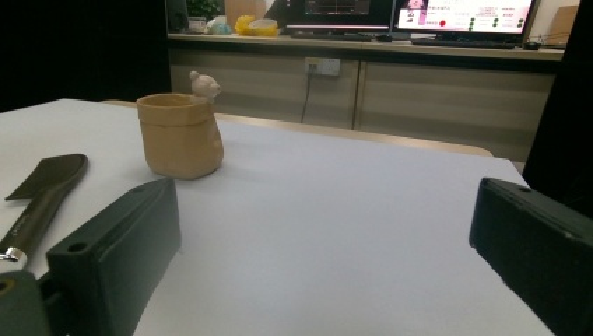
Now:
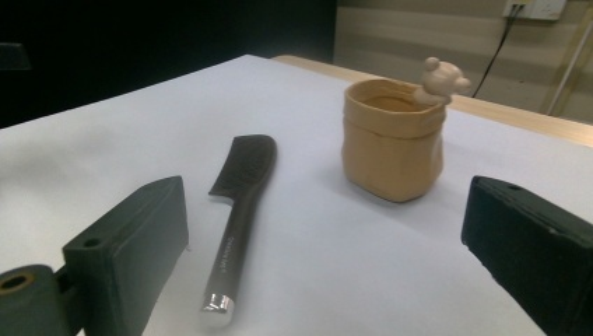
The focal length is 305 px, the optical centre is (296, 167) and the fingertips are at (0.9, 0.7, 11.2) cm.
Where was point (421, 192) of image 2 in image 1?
[210, 170]
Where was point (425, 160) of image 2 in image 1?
[203, 142]
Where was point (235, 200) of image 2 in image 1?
[34, 198]
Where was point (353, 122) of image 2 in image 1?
[144, 122]
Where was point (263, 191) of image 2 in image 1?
[71, 190]
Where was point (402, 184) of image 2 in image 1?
[188, 162]
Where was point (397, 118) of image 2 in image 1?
[173, 111]
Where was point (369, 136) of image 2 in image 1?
[157, 129]
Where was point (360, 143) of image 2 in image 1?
[152, 137]
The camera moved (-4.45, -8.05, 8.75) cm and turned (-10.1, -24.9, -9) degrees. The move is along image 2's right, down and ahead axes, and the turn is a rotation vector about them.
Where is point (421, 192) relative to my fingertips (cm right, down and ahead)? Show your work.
Match in image 1: (210, 170)
Lens distortion: small
With the camera's turn undone = (210, 170) rotated by (10.1, 24.9, 9) degrees = (350, 113)
Disparity in y = 113 - 192 = -79 px
Pixels from centre = 113 - 167 = -54 px
Depth = (focal length * move down - pixels from centre * move ahead) / disparity = (305 * (-8.05) - (-54) * 8.75) / (-79) = (-2455.25 - (-472.5)) / (-79) = -1982.75 / (-79) = 25.1 cm
Right of the camera = (x - centre x) * depth / focal length = (421 - 296) * 25.1 / 305 = 10.3 cm
Down from the camera = (y - centre y) * depth / focal length = (192 - 167) * 25.1 / 305 = 2.1 cm
Offset = (right, down, depth) - fingertips = (10.3, 2.1, 25.1) - (0.9, 0.7, 11.2) = (9.4, 1.4, 13.9) cm
Would the fingertips close on that exact spot? no
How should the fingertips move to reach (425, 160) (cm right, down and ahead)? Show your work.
Match in image 1: (203, 142)
Lens distortion: small
With the camera's turn undone = (203, 142) rotated by (10.1, 24.9, 9) degrees = (347, 84)
Disparity in x = 347 - 425 = -78 px
Pixels from centre = 347 - 296 = 51 px
Depth = (focal length * move right - pixels from centre * move ahead) / disparity = (305 * (-4.45) - 51 * 8.75) / (-78) = (-1357.25 - 446.25) / (-78) = -1803.5 / (-78) = 23.1 cm
Right of the camera = (x - centre x) * depth / focal length = (425 - 296) * 23.1 / 305 = 9.8 cm
Down from the camera = (y - centre y) * depth / focal length = (160 - 167) * 23.1 / 305 = -0.5 cm
Offset = (right, down, depth) - fingertips = (9.8, -0.5, 23.1) - (0.9, 0.7, 11.2) = (8.9, -1.2, 11.9) cm
Would the fingertips close on that exact spot? no
